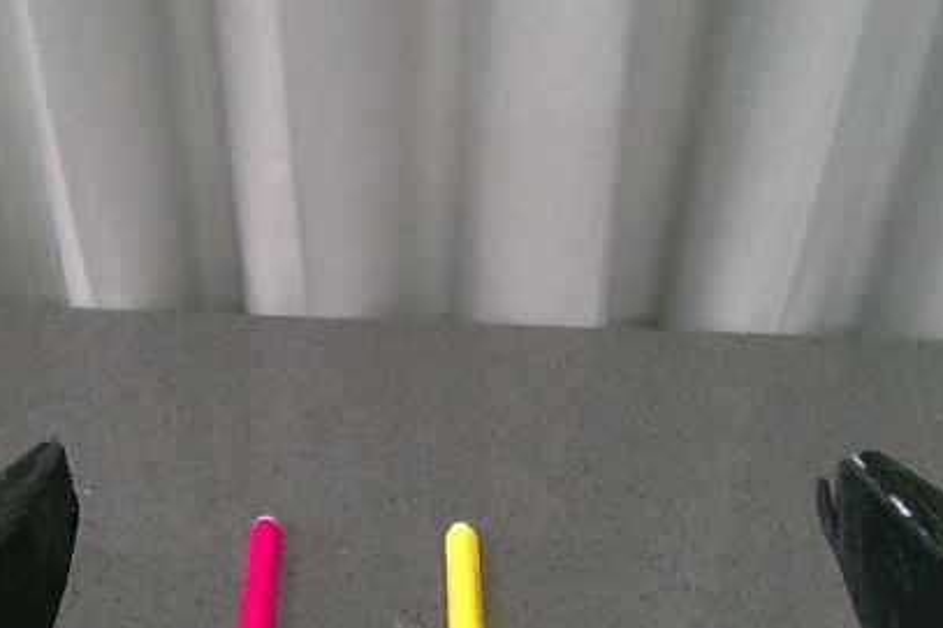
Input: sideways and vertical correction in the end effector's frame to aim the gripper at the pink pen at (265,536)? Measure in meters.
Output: Left: 0.057 meters, then down: 0.277 meters
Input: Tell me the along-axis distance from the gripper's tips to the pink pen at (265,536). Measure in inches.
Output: About 10.1 inches
